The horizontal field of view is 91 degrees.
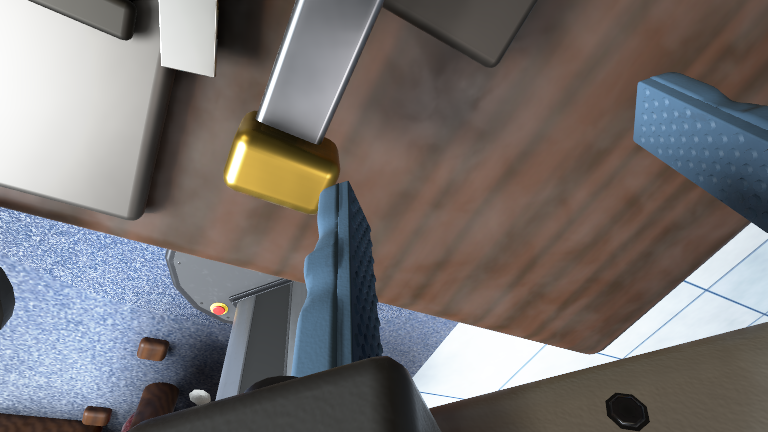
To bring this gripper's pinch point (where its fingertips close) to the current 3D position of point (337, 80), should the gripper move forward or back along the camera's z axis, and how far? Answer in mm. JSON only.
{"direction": "forward", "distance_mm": 44}

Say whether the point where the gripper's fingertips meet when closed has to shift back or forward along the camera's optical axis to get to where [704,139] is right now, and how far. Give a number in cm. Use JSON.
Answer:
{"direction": "back", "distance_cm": 3.8}

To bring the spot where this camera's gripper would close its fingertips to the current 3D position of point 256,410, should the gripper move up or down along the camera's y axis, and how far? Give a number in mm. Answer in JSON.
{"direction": "down", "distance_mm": 23}

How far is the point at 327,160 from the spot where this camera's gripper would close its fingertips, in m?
0.061

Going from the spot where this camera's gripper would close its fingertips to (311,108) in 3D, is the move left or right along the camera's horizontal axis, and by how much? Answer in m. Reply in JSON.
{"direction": "left", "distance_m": 0.028}

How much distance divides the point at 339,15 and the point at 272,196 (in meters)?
0.090

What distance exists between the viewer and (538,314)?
41.4cm

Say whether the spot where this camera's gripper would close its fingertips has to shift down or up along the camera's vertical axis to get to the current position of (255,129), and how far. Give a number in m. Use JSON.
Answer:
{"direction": "up", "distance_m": 0.036}

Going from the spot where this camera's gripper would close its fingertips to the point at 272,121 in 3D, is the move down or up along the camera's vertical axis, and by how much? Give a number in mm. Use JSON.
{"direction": "up", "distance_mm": 42}

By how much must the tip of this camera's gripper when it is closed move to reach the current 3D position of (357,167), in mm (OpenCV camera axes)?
(-12, -31, 145)

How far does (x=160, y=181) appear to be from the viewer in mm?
265

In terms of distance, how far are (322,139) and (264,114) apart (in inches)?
1.22

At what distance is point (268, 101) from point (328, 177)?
0.046 m

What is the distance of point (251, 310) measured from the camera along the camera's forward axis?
1011 millimetres

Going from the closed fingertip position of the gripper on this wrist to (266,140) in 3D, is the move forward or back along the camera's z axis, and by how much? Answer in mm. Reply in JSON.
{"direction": "forward", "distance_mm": 40}

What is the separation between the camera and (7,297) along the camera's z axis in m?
0.274

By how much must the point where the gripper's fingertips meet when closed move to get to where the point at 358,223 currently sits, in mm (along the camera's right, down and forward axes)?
(0, 7, -14)

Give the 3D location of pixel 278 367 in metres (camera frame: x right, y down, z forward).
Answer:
(-0.234, 0.336, 0.836)

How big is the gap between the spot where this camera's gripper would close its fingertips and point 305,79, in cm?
7.8

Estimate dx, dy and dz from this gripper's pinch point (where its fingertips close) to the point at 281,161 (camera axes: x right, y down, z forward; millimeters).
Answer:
(-41, -21, 44)
